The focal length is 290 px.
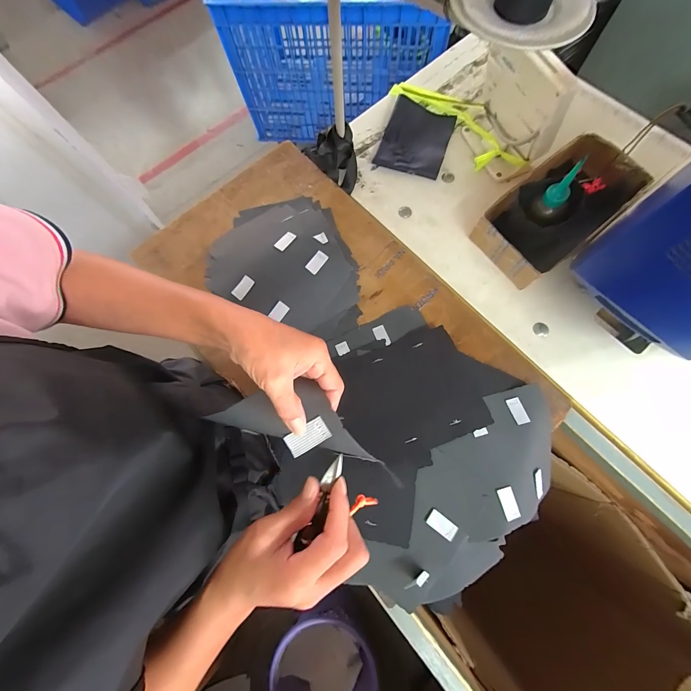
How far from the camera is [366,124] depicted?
2.063 ft

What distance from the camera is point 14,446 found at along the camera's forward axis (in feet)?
0.420

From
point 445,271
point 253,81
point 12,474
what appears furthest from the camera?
point 253,81

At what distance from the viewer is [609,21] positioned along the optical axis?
45.49 inches

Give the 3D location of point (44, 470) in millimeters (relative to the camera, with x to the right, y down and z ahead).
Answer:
(-140, 58, 136)

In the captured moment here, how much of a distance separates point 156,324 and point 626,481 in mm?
655

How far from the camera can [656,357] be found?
469 millimetres

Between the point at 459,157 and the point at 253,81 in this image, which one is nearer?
the point at 459,157

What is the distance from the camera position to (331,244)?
0.480 meters

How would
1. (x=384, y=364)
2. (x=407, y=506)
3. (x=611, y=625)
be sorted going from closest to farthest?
(x=407, y=506) → (x=384, y=364) → (x=611, y=625)

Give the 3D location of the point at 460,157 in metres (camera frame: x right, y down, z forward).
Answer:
(0.230, -0.375, 0.580)

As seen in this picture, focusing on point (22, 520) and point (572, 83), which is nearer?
point (22, 520)

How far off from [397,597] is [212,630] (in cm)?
27.2

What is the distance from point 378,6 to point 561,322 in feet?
3.855

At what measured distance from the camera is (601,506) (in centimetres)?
58.5

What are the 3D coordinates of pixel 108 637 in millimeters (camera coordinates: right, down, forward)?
(-126, 155, 155)

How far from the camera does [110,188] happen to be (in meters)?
1.147

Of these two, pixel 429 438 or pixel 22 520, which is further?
pixel 429 438

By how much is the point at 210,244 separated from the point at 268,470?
43.1cm

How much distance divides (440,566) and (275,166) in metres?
0.745

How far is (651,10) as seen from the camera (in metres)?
1.063

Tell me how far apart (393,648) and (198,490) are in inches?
50.64

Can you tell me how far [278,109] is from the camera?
1.554 metres
